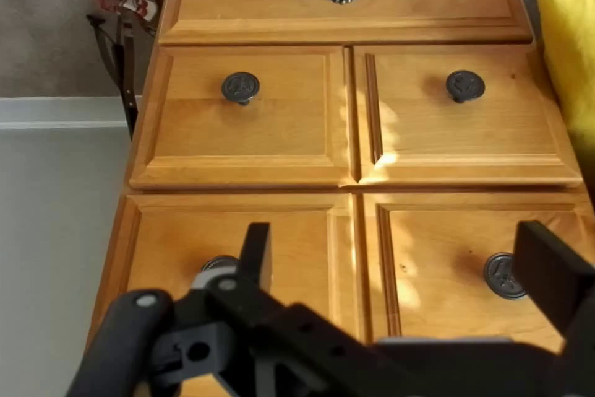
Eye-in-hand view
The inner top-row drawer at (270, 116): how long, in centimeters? About 34.9 centimeters
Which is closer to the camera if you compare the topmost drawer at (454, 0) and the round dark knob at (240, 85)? The round dark knob
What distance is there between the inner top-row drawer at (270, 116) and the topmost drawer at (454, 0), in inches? About 8.6 inches
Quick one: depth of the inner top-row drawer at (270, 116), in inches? About 14.7 inches
